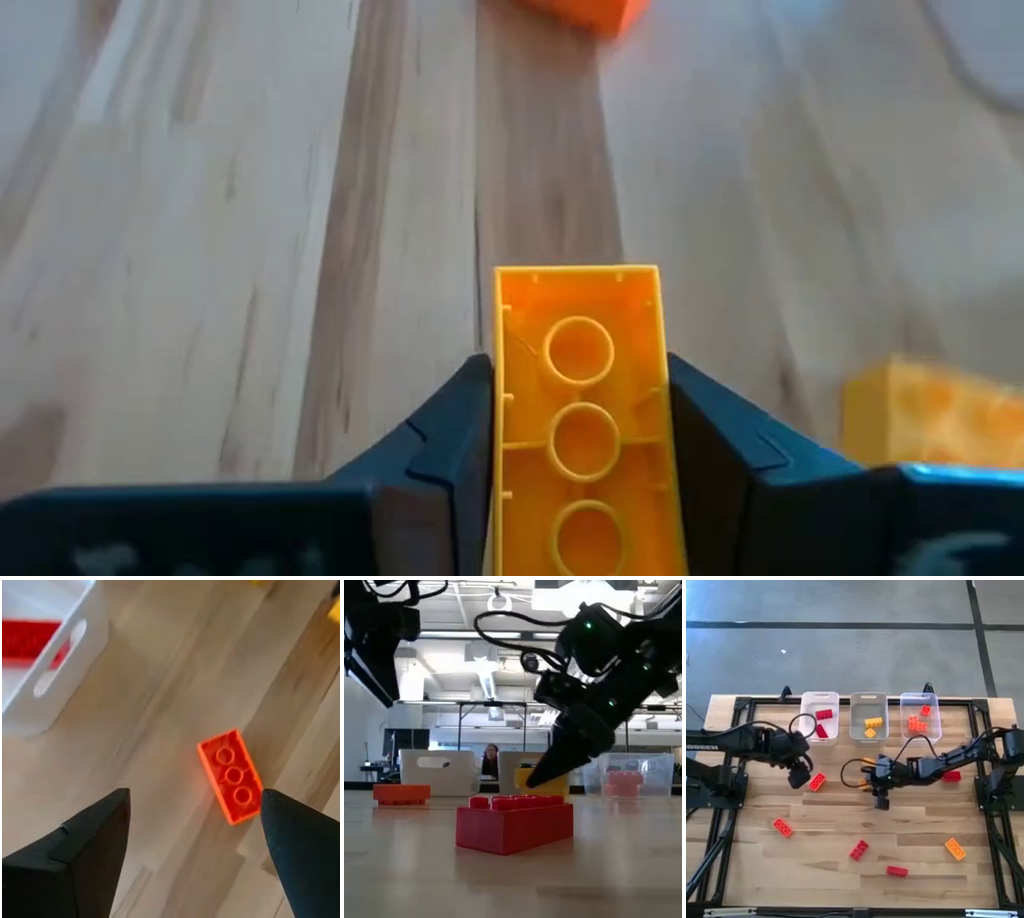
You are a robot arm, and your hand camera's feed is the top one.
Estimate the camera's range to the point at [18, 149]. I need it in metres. 0.162 metres
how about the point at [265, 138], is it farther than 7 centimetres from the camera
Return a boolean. true
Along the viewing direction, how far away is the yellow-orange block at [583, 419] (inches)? 3.6 inches
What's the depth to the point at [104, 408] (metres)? 0.130 metres
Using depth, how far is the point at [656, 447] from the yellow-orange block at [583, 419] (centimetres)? 1.3 centimetres
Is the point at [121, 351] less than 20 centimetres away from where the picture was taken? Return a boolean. true
